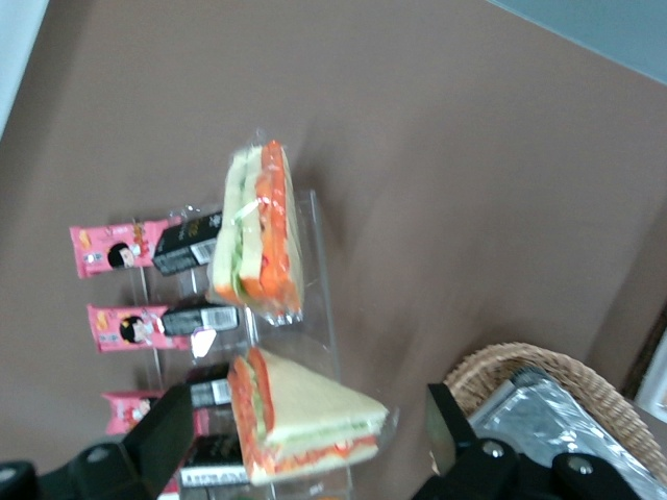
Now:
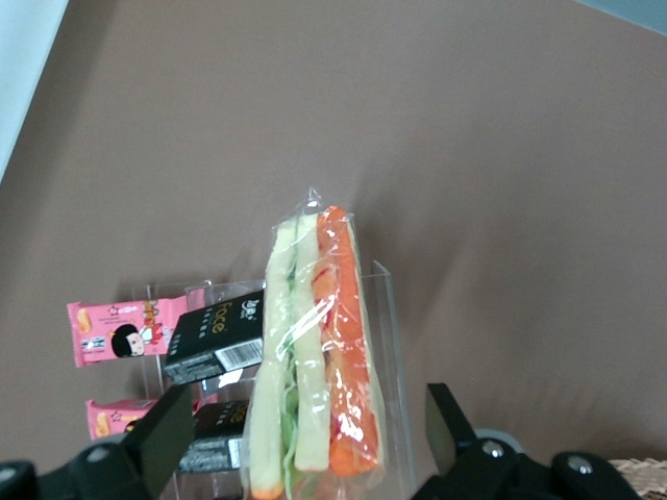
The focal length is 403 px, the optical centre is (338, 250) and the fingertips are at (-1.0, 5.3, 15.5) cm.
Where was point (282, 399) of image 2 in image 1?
[233, 246]
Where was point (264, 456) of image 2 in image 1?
[221, 267]
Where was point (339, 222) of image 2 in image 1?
[276, 150]
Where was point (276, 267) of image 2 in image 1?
[232, 178]
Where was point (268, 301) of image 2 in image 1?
[226, 199]
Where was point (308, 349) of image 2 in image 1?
[251, 221]
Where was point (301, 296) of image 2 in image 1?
[248, 194]
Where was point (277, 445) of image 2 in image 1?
[229, 264]
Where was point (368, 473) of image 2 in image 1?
[284, 286]
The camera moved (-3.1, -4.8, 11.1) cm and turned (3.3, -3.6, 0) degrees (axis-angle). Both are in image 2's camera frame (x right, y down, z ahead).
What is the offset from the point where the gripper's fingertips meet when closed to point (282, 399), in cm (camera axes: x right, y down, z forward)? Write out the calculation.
In image 1: (233, 246)
Lens distortion: small
With the camera's turn undone = (233, 246) rotated by (-3.3, 3.6, 0) degrees = (260, 269)
Parallax in y = 269 - 399 = -130 px
Pixels from centre = 269 - 250 = 19 px
Depth = (focal length · move down - pixels from centre · move ahead) / parallax = (403 · (-4.8) - 19 · 11.1) / (-130) = (-1934.4 - 210.9) / (-130) = -2145.3 / (-130) = 16.5 cm
Right of the camera = (x - centre x) · depth / focal length = (282 - 338) · 16.5 / 403 = -2.3 cm
Down from the camera = (y - centre y) · depth / focal length = (399 - 250) · 16.5 / 403 = 6.1 cm
Offset = (right, down, depth) - fingertips = (-2.3, 6.1, 16.5) - (-1.0, 5.3, 15.5) = (-1.3, 0.8, 1.0) cm
Between the fingers? maybe
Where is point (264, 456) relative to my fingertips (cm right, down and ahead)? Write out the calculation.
In image 1: (221, 267)
Lens distortion: small
With the camera's turn undone = (221, 267) rotated by (-3.3, 3.6, 0) degrees = (248, 290)
Parallax in y = 290 - 456 = -166 px
Pixels from centre = 290 - 250 = 40 px
Depth = (focal length · move down - pixels from centre · move ahead) / parallax = (403 · (-4.8) - 40 · 11.1) / (-166) = (-1934.4 - 444) / (-166) = -2378.4 / (-166) = 14.3 cm
Right of the camera = (x - centre x) · depth / focal length = (264 - 338) · 14.3 / 403 = -2.6 cm
Down from the camera = (y - centre y) · depth / focal length = (456 - 250) · 14.3 / 403 = 7.3 cm
Offset = (right, down, depth) - fingertips = (-2.6, 7.3, 14.3) - (-1.0, 5.3, 15.5) = (-1.6, 2.0, -1.2) cm
Between the fingers? no
